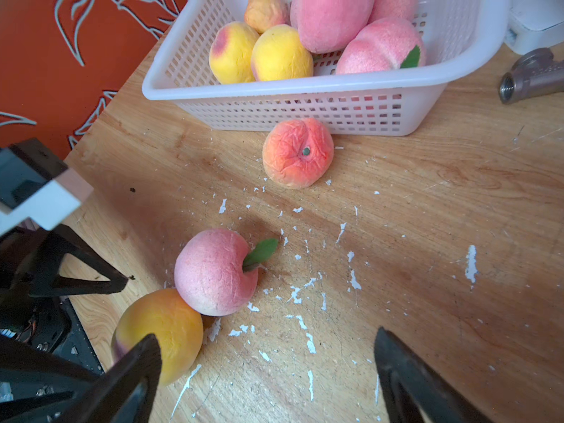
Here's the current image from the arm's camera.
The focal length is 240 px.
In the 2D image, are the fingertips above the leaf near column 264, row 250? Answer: No.
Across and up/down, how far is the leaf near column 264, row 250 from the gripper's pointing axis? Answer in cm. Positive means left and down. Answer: 0.5, 4.9
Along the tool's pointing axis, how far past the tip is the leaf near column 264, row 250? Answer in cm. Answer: 12.8
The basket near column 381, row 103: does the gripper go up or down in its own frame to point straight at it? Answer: up
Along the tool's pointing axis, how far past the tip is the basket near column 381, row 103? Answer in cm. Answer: 15.3
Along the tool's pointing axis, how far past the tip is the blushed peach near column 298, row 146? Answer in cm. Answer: 16.1
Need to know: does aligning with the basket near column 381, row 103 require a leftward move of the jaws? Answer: No.
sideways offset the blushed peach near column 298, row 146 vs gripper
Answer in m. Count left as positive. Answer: -0.026
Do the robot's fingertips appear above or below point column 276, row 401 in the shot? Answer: Above.
